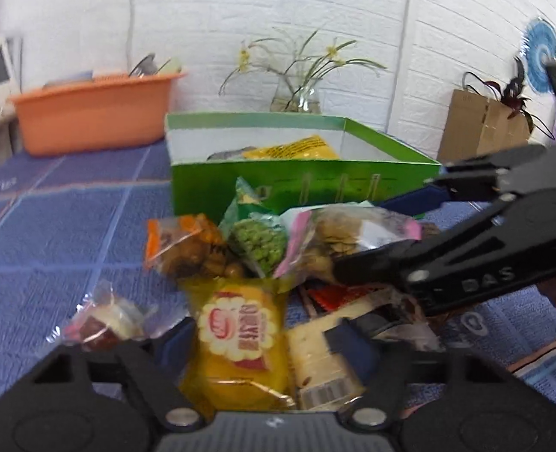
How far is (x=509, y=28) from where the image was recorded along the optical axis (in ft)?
2.249

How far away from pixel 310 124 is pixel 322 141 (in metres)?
0.124

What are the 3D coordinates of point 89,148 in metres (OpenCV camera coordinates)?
(-0.299, -0.128, 0.436)

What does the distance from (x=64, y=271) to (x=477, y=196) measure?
11.51 inches

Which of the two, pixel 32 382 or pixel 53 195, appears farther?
pixel 53 195

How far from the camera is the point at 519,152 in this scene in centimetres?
16.4

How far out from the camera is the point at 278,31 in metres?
0.623

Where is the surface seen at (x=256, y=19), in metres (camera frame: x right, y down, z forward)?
(-0.047, -0.456, 0.599)

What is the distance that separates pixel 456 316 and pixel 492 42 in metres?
0.984

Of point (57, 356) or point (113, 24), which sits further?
point (113, 24)

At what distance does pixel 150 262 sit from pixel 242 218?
6.4 cm

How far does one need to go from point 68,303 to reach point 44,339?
33 mm

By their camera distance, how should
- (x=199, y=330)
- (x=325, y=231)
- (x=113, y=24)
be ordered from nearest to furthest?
(x=199, y=330)
(x=325, y=231)
(x=113, y=24)

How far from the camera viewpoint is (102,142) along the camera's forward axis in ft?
1.420

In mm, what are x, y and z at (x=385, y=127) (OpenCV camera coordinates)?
(286, -269, 798)

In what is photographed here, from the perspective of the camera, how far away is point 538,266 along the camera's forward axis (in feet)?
0.292

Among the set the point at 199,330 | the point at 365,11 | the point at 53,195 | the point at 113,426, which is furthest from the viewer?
the point at 365,11

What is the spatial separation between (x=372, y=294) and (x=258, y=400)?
0.086 m

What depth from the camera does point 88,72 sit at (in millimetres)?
468

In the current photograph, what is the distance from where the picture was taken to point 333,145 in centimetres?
48.2

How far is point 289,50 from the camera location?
64.9cm

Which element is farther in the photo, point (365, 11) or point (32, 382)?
point (365, 11)

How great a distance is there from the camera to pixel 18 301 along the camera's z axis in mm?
165
